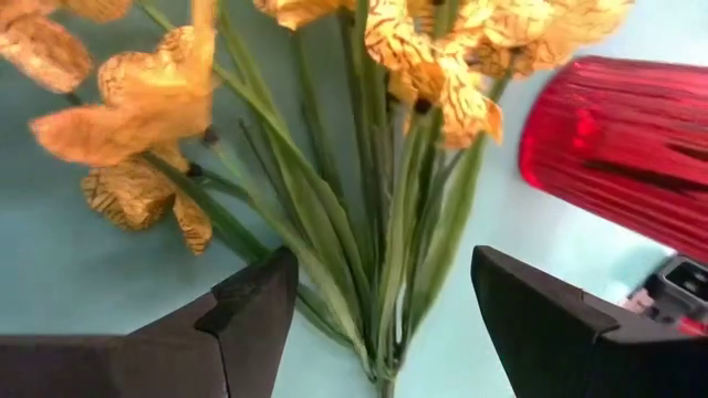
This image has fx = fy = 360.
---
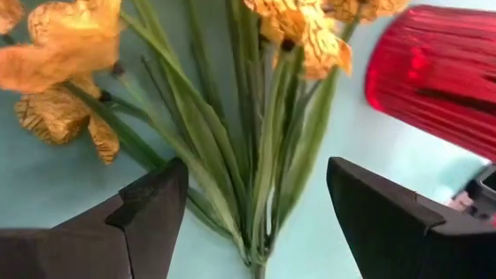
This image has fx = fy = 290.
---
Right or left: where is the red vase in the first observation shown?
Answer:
right
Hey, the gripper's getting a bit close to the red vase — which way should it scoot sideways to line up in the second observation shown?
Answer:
right
